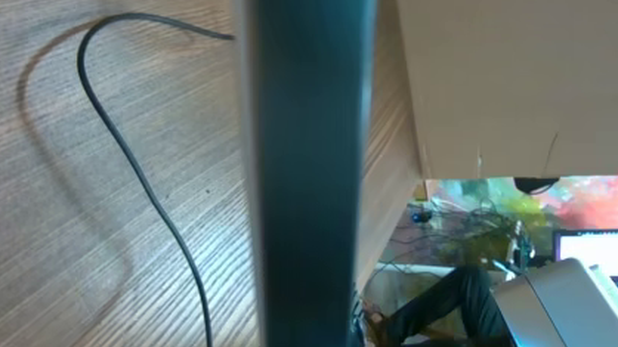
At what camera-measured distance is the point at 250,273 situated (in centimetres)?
45.5

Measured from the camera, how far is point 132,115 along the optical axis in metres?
0.34

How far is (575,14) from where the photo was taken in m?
0.69

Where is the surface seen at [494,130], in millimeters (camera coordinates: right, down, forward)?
(324, -75, 835)

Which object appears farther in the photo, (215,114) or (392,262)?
(392,262)

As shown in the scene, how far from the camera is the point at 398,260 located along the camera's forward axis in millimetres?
2333

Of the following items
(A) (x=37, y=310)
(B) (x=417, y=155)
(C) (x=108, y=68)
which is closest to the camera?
(A) (x=37, y=310)

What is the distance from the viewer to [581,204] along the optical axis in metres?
2.19

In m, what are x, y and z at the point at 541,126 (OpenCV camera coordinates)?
(0.385, -0.078, 0.789)

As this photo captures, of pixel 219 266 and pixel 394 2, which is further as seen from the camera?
pixel 394 2

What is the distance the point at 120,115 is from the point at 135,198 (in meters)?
0.06

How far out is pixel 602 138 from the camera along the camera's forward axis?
29.56 inches

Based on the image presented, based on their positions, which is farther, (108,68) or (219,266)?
(219,266)

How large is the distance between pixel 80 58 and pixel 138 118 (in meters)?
0.06

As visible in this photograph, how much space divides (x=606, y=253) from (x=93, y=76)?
2.40 metres

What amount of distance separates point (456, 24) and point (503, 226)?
5.962 feet

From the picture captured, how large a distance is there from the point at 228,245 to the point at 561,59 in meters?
0.59

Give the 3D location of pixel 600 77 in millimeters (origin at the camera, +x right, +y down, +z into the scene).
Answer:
(436, -143, 710)

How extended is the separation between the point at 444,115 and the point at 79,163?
0.69 metres

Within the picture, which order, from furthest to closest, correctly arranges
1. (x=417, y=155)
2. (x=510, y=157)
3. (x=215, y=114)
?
(x=417, y=155) → (x=510, y=157) → (x=215, y=114)

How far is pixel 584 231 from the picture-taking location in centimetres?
216.0

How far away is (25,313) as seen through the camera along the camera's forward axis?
0.27 metres

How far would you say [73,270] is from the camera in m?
0.30
